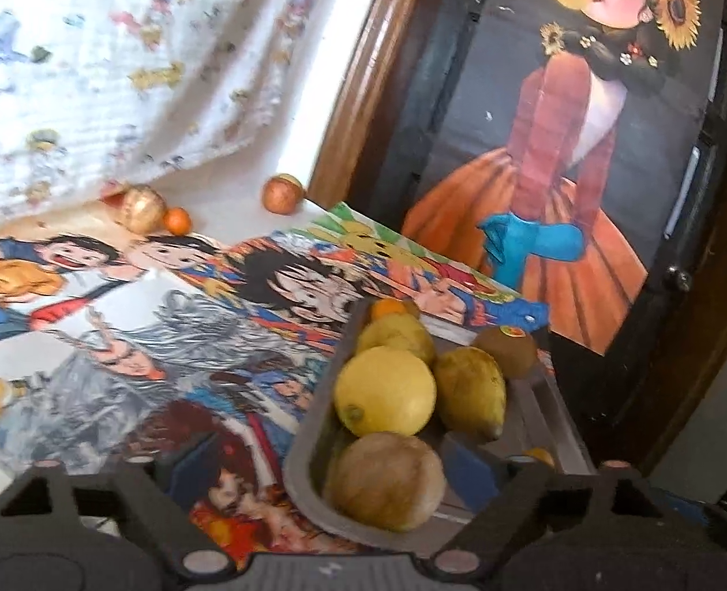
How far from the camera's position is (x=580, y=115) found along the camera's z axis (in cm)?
80.9

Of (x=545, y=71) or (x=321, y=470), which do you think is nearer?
(x=321, y=470)

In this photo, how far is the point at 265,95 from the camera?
55.6 centimetres

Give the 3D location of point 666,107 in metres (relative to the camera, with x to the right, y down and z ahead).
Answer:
(0.718, -0.456, 0.745)

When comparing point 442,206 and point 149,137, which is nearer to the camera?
point 149,137

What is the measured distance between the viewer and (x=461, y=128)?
34.76 inches

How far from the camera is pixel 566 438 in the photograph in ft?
0.951

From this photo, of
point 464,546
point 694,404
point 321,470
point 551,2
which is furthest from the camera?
point 551,2

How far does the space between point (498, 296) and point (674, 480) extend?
61.1 cm

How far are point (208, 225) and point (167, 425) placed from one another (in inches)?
14.27

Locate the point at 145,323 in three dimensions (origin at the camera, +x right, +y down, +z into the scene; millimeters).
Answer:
(-140, 16, 250)

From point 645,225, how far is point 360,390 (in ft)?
3.077

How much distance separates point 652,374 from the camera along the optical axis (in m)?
0.883

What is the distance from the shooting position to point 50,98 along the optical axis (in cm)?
24.0

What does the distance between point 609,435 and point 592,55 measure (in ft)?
3.115

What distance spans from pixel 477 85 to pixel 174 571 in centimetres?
98.8

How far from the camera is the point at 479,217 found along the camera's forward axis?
3.047 ft

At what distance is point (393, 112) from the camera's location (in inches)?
35.77

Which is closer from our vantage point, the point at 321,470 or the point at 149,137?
the point at 321,470

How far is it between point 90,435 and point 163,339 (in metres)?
0.105

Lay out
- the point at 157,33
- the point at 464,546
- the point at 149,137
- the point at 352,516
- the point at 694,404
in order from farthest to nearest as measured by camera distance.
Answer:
the point at 694,404 > the point at 149,137 > the point at 157,33 > the point at 352,516 > the point at 464,546

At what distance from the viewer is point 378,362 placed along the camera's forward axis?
226 millimetres

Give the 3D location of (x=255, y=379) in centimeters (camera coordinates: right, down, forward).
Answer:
(-6.2, 4.8, 23.7)
